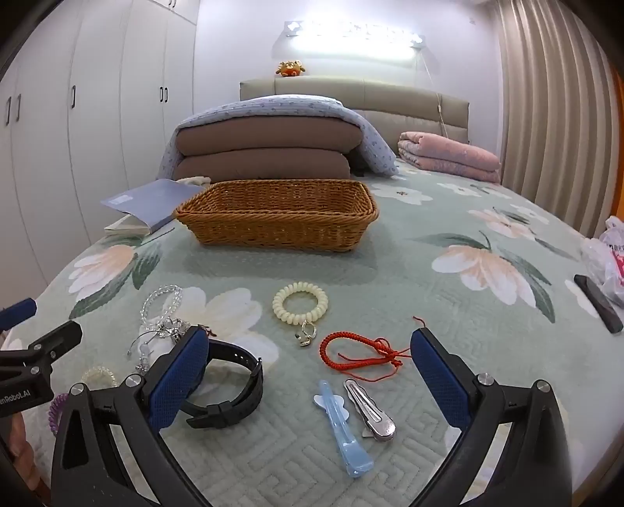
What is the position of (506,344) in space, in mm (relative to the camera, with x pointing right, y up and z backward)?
(193, -83, -167)

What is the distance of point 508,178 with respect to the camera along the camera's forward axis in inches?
59.04

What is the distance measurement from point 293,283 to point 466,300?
0.20m

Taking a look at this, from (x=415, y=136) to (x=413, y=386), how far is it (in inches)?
56.34

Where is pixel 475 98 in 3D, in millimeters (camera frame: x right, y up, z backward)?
(1492, 1461, -1411)

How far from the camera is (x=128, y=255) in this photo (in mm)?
310

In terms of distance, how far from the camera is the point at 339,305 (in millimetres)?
230

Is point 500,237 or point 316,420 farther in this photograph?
point 500,237

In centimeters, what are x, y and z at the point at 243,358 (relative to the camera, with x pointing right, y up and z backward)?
(-4.8, -6.9, -15.4)

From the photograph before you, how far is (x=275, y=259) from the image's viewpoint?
30.1cm

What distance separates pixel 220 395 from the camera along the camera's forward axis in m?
0.14

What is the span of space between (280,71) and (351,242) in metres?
1.86

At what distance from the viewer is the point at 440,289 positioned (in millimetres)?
248

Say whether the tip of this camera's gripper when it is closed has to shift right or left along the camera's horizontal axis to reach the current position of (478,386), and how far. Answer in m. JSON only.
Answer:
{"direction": "right", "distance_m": 0.056}

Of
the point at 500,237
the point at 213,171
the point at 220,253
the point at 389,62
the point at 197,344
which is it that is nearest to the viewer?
the point at 197,344

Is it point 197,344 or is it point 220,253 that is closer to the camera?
point 197,344

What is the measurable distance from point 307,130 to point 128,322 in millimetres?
692

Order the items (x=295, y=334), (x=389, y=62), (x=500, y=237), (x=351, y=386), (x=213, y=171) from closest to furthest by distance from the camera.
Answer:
(x=351, y=386)
(x=295, y=334)
(x=500, y=237)
(x=213, y=171)
(x=389, y=62)

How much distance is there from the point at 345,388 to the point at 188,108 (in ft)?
7.39

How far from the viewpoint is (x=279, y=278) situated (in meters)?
0.27

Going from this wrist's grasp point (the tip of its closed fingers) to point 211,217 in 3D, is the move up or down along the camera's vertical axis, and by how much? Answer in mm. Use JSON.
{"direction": "up", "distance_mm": 89}

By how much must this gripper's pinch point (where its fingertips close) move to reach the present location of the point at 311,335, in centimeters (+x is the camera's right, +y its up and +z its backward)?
(0.0, -2.7, -6.9)

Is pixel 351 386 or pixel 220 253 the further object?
pixel 220 253

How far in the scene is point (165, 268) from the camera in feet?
0.92

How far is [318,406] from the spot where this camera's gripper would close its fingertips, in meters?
0.06

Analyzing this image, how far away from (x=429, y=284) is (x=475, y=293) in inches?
2.43

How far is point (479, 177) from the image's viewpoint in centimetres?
111.4
